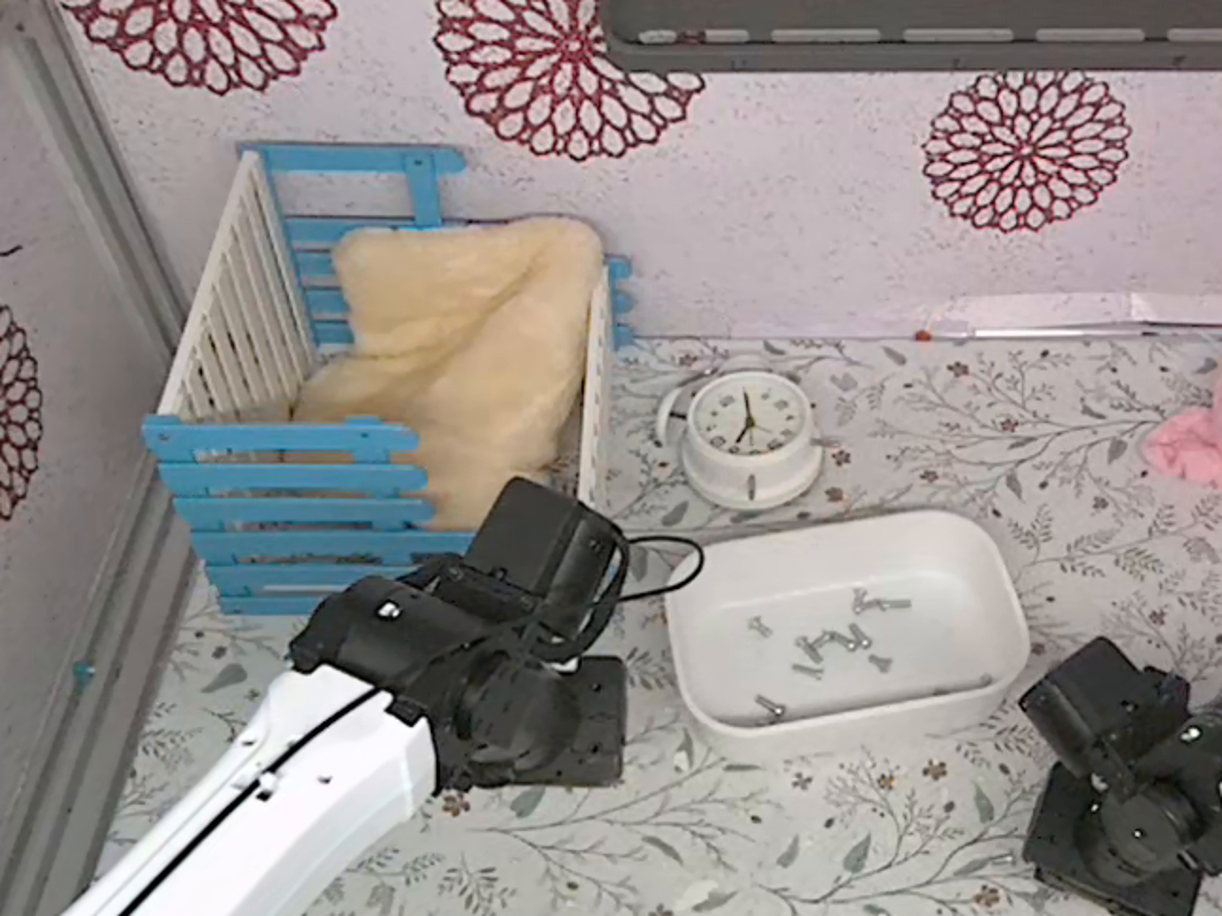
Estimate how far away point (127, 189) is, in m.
1.131
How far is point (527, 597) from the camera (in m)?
0.621
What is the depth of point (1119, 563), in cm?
109.3
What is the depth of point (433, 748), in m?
0.550
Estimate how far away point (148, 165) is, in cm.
112.7
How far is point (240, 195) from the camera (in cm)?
103.6
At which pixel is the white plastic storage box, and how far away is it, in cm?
(786, 637), 104.2 cm
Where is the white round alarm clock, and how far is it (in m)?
(741, 437), 1.115 m
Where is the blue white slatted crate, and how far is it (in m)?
(271, 499), 1.104 m
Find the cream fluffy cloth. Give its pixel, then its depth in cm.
(475, 337), 111.1 cm
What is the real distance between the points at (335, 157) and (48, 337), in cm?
25.5
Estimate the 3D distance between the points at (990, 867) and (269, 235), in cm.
71.8
